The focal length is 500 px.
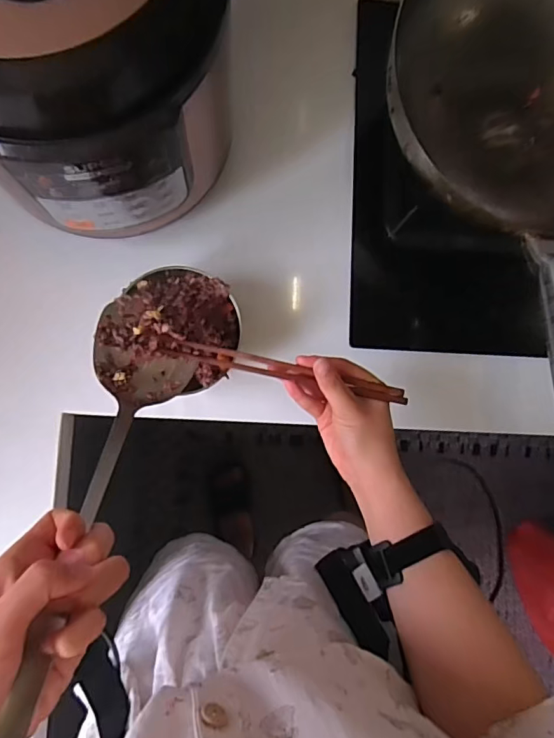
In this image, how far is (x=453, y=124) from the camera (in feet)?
1.817

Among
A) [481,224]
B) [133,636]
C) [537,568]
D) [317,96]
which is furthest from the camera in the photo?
[537,568]

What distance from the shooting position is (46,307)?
1.601m

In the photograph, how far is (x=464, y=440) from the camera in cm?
142.0

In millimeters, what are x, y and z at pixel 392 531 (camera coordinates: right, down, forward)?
(99, 140, 434)

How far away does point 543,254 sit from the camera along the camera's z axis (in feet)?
1.478

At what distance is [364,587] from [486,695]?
5.83 inches

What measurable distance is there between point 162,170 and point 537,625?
143.9 centimetres

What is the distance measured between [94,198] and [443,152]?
376mm

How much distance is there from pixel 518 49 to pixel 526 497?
4.182 ft

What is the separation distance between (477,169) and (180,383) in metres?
0.405

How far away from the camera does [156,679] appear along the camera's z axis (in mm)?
410

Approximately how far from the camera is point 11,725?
0.257m

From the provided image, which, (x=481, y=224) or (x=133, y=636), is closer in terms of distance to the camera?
(x=481, y=224)

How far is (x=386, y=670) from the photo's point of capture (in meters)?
0.380

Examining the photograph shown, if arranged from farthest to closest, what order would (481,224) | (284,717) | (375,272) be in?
(375,272), (481,224), (284,717)

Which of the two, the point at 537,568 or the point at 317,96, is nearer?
the point at 317,96

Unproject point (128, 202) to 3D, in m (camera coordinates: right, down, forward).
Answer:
(-0.132, -0.148, 0.449)

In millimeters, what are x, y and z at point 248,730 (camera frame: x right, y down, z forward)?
(-16, 199, 278)

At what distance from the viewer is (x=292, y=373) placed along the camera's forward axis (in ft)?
1.560

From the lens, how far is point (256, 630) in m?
0.434

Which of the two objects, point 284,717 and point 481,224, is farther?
point 481,224

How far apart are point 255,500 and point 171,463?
245 mm
